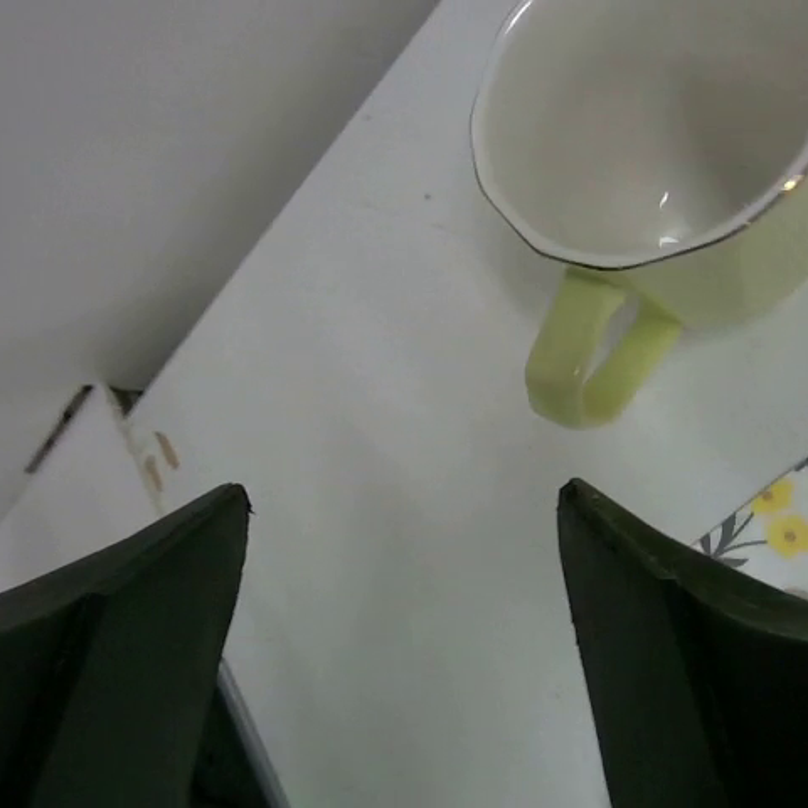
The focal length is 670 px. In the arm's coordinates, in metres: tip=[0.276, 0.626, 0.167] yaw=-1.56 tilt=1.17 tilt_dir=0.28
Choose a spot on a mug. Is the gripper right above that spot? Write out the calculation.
Mug: pixel (726, 177)
Where the gripper would land: (593, 517)
Gap right in the image ~ 0.063 m
Gap up in the image ~ 0.113 m
Image right, in the arm's axes = (cos(yaw), sin(yaw)) = (cos(-1.56), sin(-1.56)) = (0.011, -1.000)
Image up, in the arm's axes = (-sin(yaw), cos(yaw)) = (1.000, 0.011)
Move = gap right * image right + gap up * image up = 0.063 * (0.011, -1.000) + 0.113 * (1.000, 0.011) = (0.114, -0.062) m
Goal = tip + move = (0.276, 0.626) + (0.114, -0.062) = (0.390, 0.564) m
Length of the move = sqrt(0.114**2 + (-0.062)**2) = 0.130 m
Lined up (within 0.02 m)? 0.130 >= 0.02, so no
